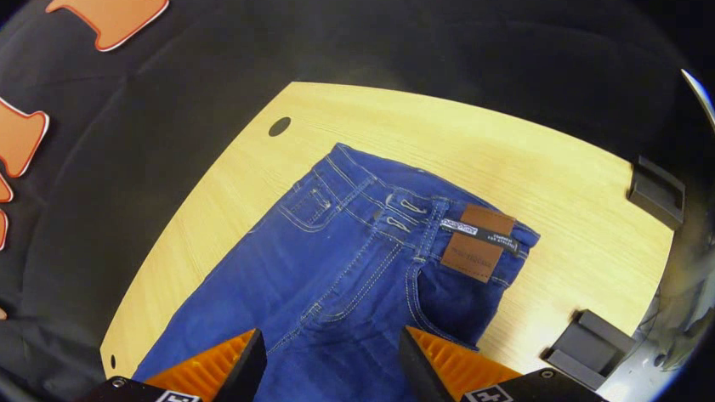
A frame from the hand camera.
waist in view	Yep.
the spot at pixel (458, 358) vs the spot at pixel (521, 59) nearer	The spot at pixel (458, 358).
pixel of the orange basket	No orange basket visible.
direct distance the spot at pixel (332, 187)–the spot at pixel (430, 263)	6.8 in.
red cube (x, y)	Not in view.
